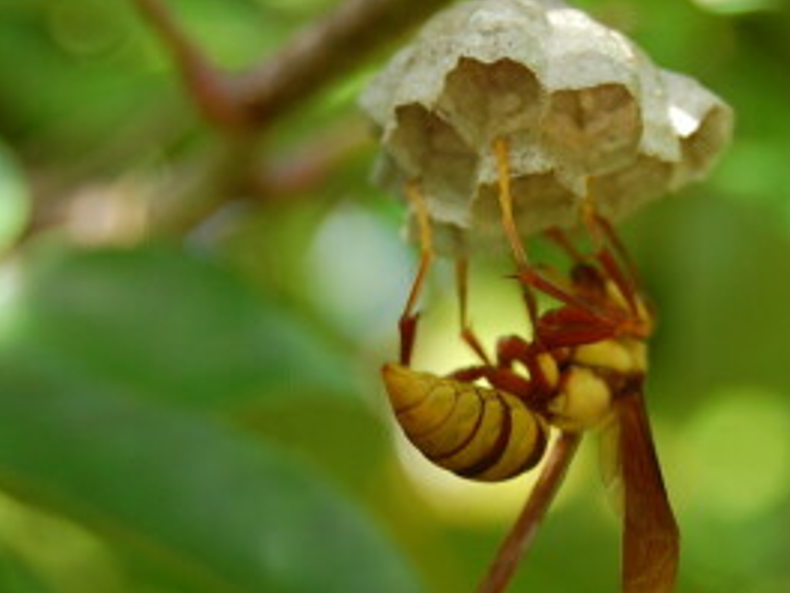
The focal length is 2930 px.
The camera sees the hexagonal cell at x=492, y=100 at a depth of 6.9 inches.
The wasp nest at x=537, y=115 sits 6.8 inches from the camera.
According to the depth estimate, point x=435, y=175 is 7.1 inches from the camera.
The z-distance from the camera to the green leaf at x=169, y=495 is 7.3 inches.
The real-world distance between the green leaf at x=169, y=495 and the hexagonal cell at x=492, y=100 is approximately 1.3 inches.
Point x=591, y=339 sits 7.1 inches from the camera.
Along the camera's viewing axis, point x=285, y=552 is 7.3 inches out.
